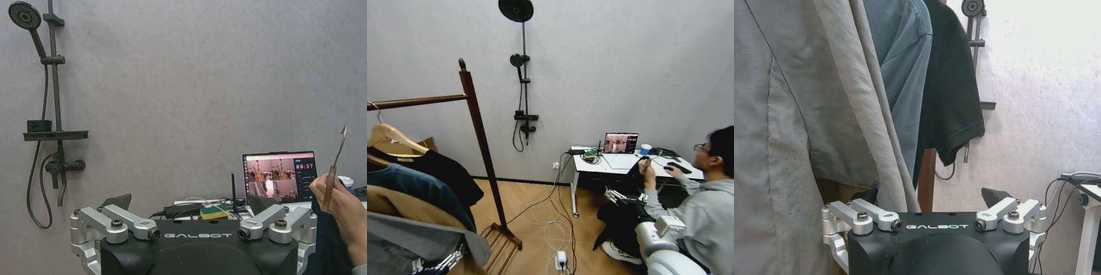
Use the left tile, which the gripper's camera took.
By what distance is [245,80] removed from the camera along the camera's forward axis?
1238 mm

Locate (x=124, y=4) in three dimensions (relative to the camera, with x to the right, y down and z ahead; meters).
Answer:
(-0.288, -0.644, 1.186)

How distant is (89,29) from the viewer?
1189 millimetres

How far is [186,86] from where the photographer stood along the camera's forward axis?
4.035ft

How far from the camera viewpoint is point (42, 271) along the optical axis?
4.182 ft

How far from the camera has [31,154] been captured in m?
1.224

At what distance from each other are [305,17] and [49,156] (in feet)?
4.732

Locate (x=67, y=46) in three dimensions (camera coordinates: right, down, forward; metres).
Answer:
(-0.567, -0.450, 1.191)

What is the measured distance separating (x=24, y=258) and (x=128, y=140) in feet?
2.782

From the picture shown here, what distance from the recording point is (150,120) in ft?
4.057

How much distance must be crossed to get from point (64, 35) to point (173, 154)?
797mm

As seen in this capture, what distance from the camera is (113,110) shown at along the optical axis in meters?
1.225

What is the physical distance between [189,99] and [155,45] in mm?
311

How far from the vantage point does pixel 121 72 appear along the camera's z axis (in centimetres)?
121.2

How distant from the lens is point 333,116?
49.95 inches

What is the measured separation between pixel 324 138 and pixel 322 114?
124 mm

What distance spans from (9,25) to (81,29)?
13.66 inches

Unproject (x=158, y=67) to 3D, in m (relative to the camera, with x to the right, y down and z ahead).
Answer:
(-0.121, -0.345, 1.217)
